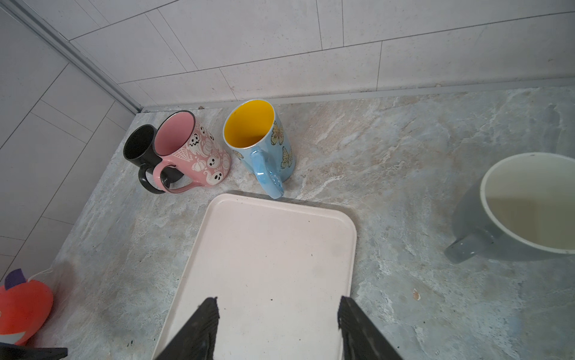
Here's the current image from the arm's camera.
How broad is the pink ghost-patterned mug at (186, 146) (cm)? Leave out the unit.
11.7
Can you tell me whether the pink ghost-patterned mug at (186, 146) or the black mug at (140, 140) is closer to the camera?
pink ghost-patterned mug
